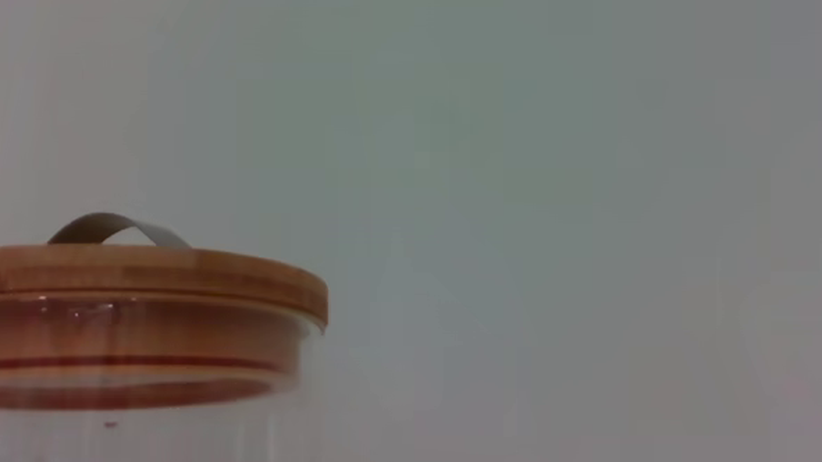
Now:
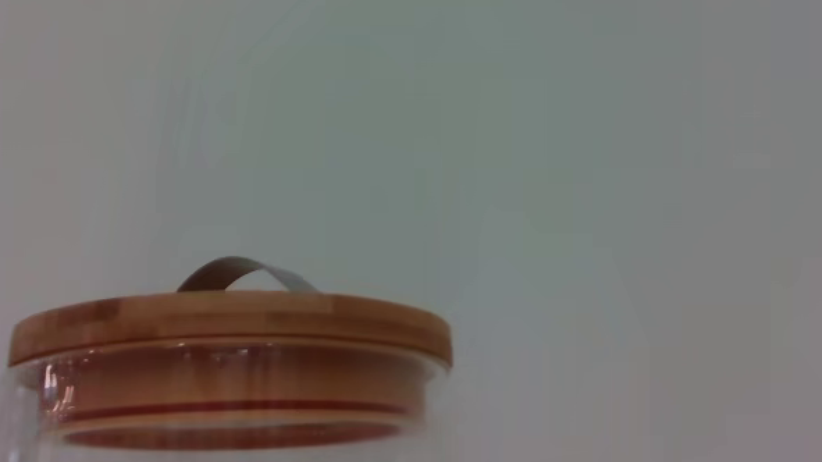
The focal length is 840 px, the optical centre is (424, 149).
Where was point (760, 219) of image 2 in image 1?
[637, 186]
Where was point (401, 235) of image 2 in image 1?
[291, 198]
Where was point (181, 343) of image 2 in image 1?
[41, 296]
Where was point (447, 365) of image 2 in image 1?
[322, 323]
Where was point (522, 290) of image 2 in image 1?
[410, 253]
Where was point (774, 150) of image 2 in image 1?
[652, 121]
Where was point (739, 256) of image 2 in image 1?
[616, 222]
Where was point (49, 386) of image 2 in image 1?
out of view
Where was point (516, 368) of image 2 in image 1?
[401, 329]
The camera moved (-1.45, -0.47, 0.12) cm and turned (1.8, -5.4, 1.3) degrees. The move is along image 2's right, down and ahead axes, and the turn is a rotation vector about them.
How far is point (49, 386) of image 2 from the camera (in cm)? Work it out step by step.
In image 1: out of view, so can't triangulate
Depth by eye ~ 27.2 cm
